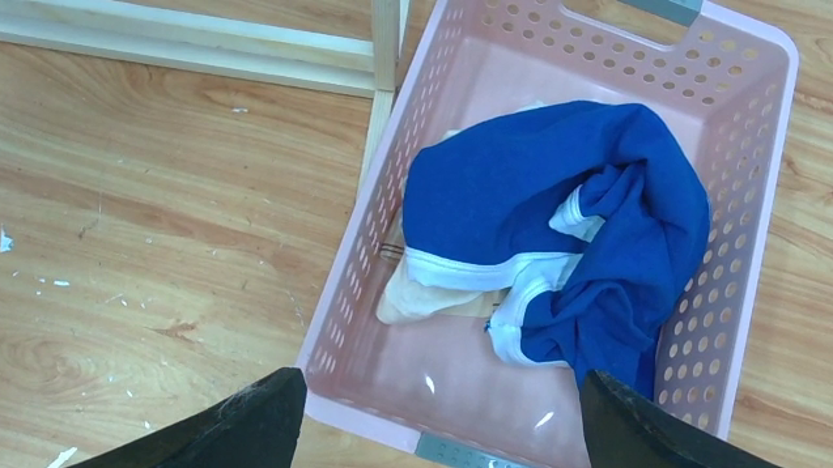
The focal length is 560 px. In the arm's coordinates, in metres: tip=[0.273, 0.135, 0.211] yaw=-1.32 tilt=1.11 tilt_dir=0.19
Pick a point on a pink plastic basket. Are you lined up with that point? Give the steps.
Pink plastic basket: at (413, 386)
Spot straight below the gripper: (416, 421)
Gap right in the picture ≈ -0.002 m
Gap up in the picture ≈ 0.021 m
Picture right, in the arm's axes = (cos(yaw), sin(yaw)) = (cos(-1.32), sin(-1.32)) = (0.248, -0.969)
Picture up, in the arm's axes = (-sin(yaw), cos(yaw)) = (0.969, 0.248)
Move = gap right × picture right + gap up × picture up = -0.002 × (0.248, -0.969) + 0.021 × (0.969, 0.248) = (0.020, 0.007) m
Goal = tip + move = (0.273, 0.135) + (0.020, 0.007) = (0.293, 0.142) m
Distance to move = √(0.020² + 0.007²) = 0.021 m
Lined up (within 0.02 m)? 0.021 ≥ 0.02, so no
